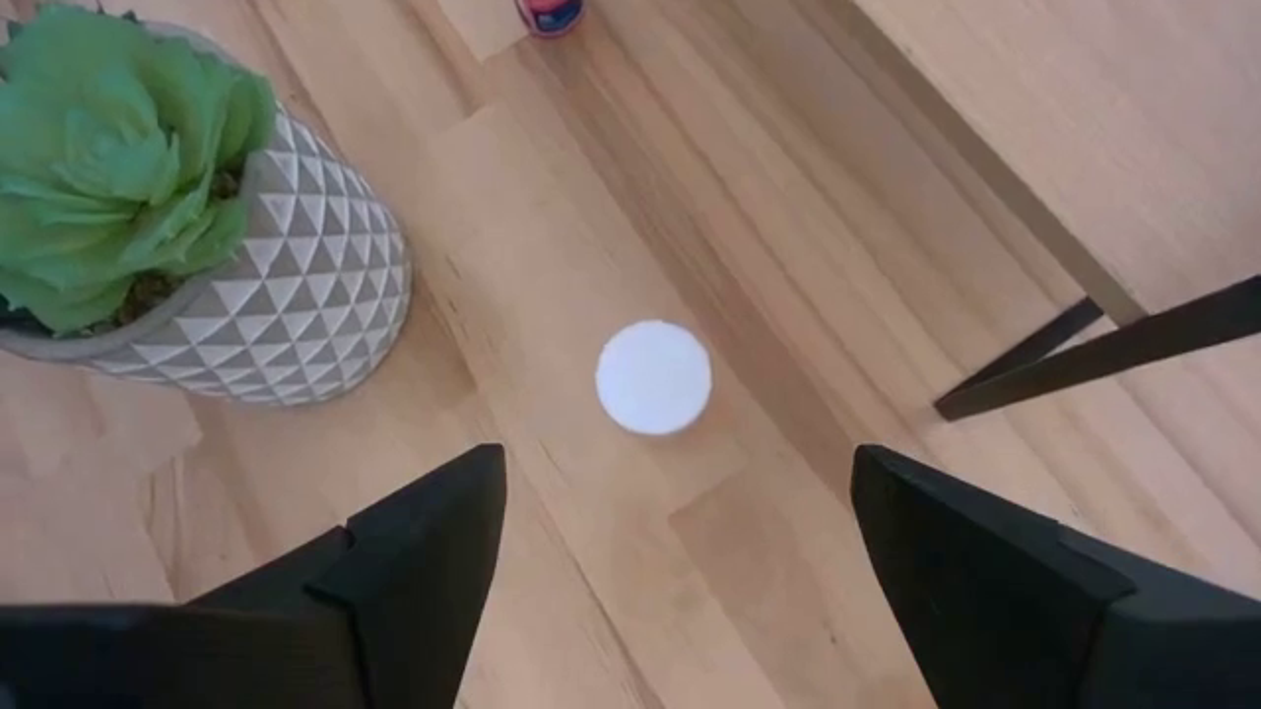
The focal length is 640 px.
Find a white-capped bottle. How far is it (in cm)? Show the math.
Pixel: (655, 379)
Edge pixels: (596, 377), (712, 377)
Span in the image = 712 - 596 = 116 px
True span ≈ 4.5 cm
Depth = focal length × true span / span in the image = 640 × 4.5 / 116 = 24.8 cm
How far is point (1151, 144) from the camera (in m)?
0.165
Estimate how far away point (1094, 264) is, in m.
0.162
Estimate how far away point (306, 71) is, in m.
0.379
